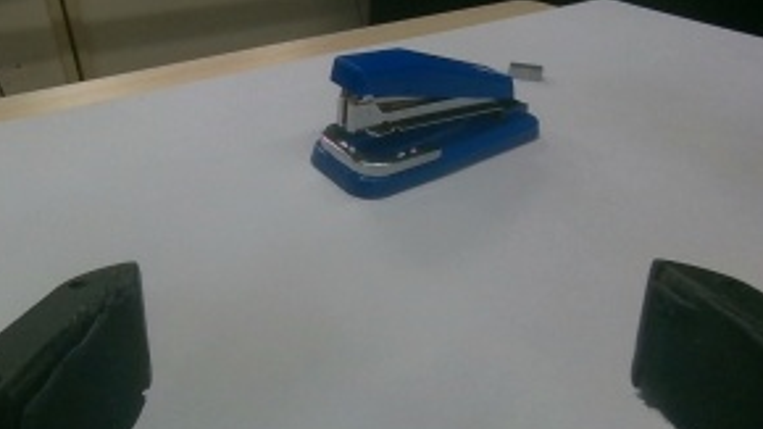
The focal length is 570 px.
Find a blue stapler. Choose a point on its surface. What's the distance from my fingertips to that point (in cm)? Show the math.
Where the fingertips would meet: pixel (380, 291), depth ≈ 11.4 cm
Blue stapler: pixel (435, 114), depth ≈ 30.2 cm
Forward = object depth - fingertip depth = 30.2 - 11.4 = 18.8 cm
Right of the fingertips ≈ 4.5 cm
Down from the fingertips ≈ -8.1 cm
Straight-line distance = sqrt(forward^2 + right^2 + down^2) = sqrt(18.8^2 + 4.5^2 + (-8.1)^2) = 21.0 cm
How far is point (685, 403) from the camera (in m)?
0.082
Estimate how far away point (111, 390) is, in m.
0.080
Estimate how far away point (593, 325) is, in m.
0.216
